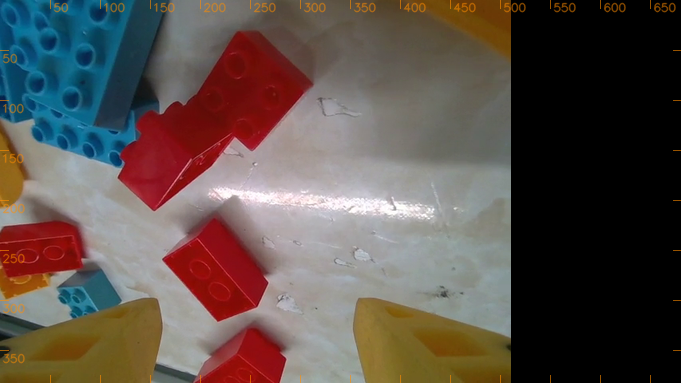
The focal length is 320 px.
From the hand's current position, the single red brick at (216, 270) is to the left.
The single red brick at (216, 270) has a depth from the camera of 16.0 cm.
